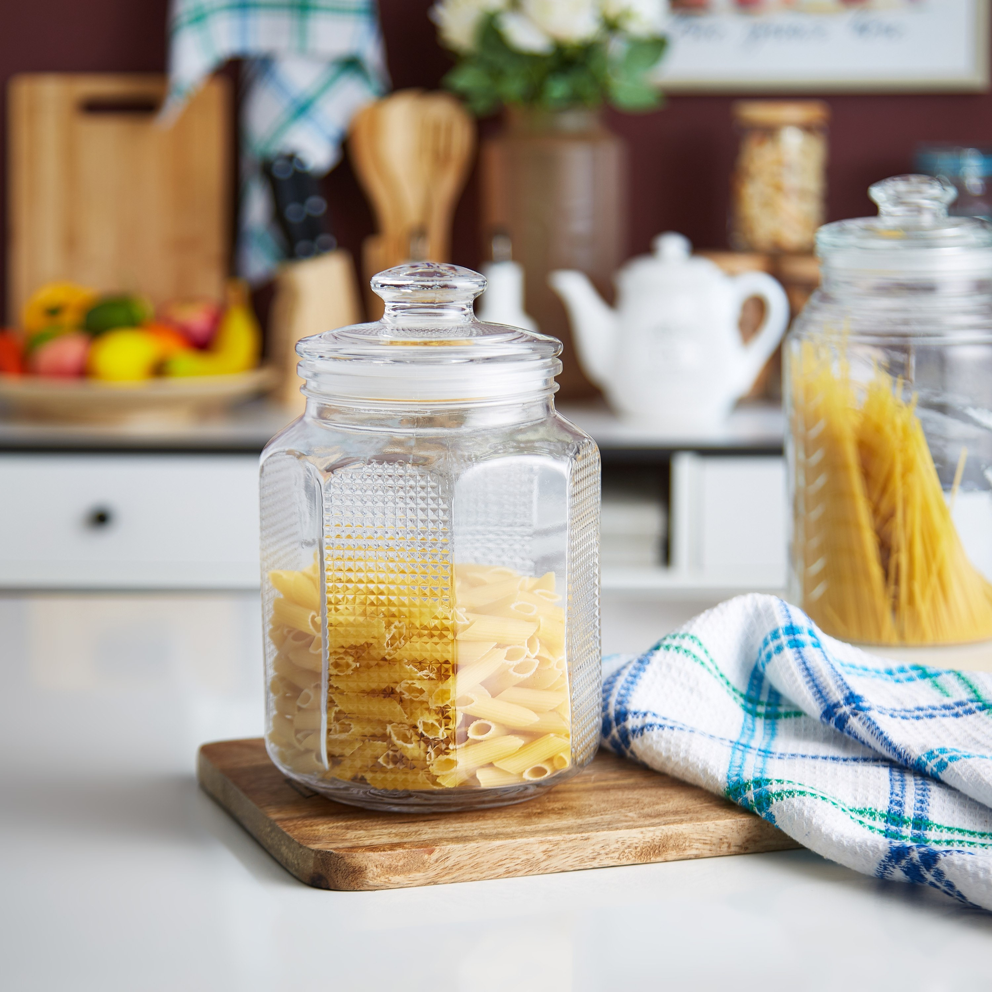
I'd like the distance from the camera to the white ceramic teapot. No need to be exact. about 6 ft
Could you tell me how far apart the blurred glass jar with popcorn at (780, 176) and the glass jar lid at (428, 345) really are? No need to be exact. about 3 ft
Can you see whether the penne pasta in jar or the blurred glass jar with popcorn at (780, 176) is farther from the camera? the blurred glass jar with popcorn
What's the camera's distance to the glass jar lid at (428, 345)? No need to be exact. about 3 ft
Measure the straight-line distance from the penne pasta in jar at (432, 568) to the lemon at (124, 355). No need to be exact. about 3 ft
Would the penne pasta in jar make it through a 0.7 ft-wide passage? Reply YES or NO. YES
